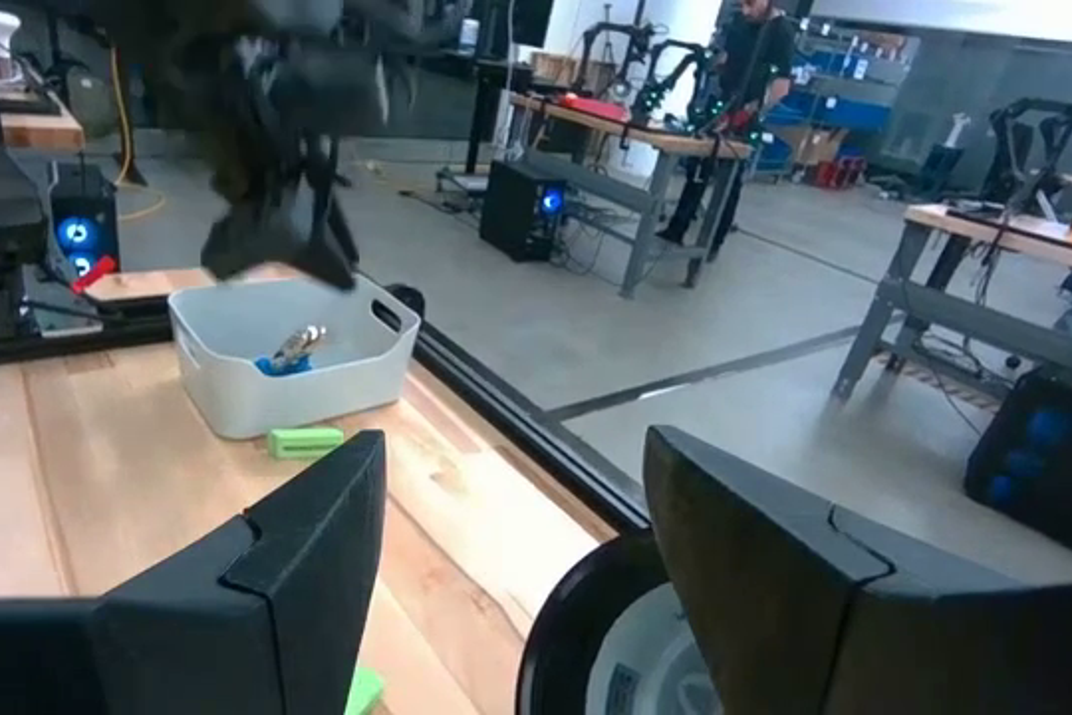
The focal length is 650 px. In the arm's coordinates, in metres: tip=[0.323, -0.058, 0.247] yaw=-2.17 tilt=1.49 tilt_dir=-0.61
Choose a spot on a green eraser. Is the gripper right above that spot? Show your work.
Green eraser: at (292, 445)
Where the gripper would land: below the image
Error right in the image ≈ -0.121 m
Error up in the image ≈ 0.339 m
Image right, in the arm's axes = (cos(yaw), sin(yaw)) = (cos(-2.17), sin(-2.17)) = (-0.564, -0.826)
Image up, in the arm's axes = (-sin(yaw), cos(yaw)) = (0.826, -0.564)
Move = error right × image right + error up × image up = -0.121 × (-0.564, -0.826) + 0.339 × (0.826, -0.564) = (0.348, -0.091) m
New position = tip + move = (0.323, -0.058) + (0.348, -0.091) = (0.671, -0.149) m
Length of the move = √(0.348² + (-0.091)²) = 0.360 m
Lined up (within 0.02 m)? 0.360 ≥ 0.02, so no
